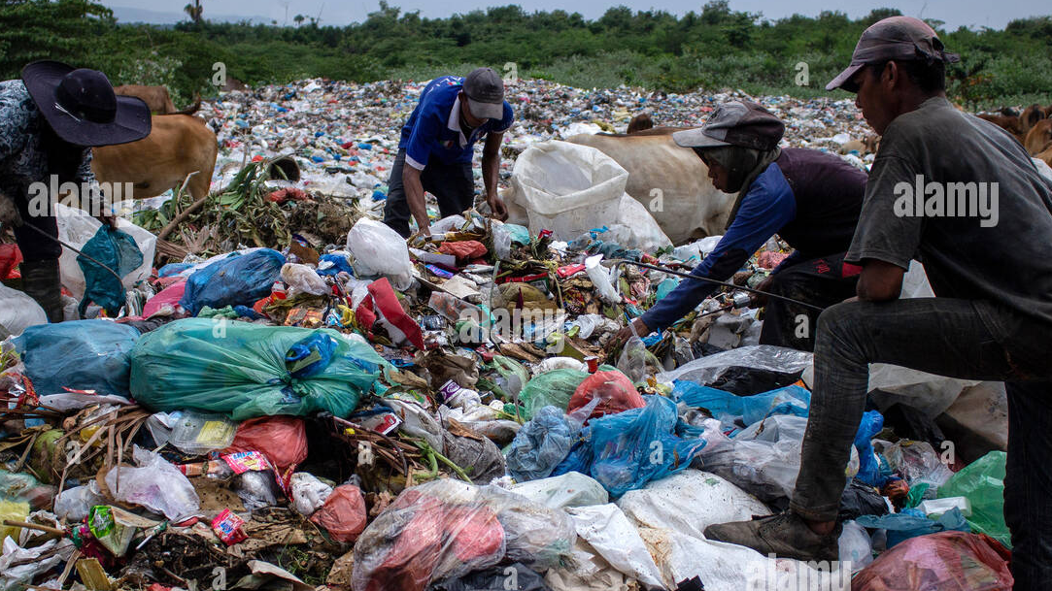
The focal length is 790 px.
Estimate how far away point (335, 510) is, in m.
2.875
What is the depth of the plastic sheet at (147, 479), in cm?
283.4
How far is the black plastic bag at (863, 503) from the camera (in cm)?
313.5
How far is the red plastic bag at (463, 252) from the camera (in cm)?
544.1
